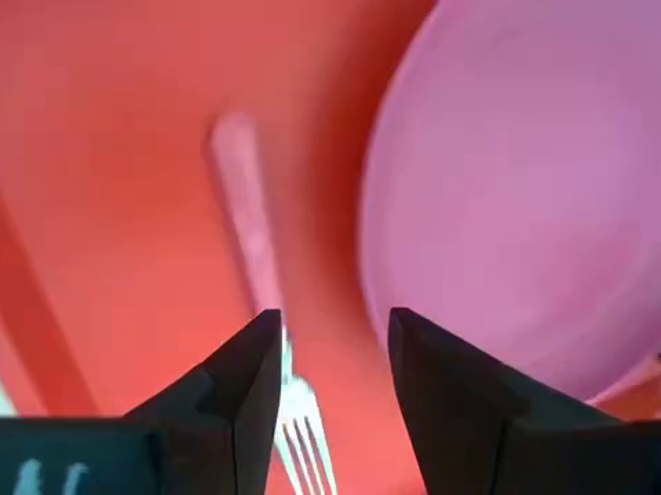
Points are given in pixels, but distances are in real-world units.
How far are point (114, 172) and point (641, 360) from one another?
317 mm

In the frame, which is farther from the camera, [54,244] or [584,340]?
[584,340]

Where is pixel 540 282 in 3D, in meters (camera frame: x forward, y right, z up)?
(0.279, 0.126, -0.021)

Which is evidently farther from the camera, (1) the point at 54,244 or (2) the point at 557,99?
(2) the point at 557,99

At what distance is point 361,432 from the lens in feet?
0.875

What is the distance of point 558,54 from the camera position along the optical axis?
232 mm

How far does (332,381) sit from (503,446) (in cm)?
19.3

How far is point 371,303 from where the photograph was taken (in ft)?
0.741

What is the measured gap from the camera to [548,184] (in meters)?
0.258

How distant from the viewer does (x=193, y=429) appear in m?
0.044

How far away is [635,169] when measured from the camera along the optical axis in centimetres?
27.5

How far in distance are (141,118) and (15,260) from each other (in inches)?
2.94

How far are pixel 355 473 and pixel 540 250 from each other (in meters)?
0.174

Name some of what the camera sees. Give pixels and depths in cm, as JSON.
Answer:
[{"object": "pink-handled fork", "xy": [247, 233], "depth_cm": 19.7}]

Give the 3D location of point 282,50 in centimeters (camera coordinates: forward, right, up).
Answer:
(18.7, -2.1, 8.4)

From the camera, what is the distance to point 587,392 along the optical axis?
282 millimetres

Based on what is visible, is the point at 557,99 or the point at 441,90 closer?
the point at 441,90

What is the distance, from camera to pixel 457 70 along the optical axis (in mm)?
212
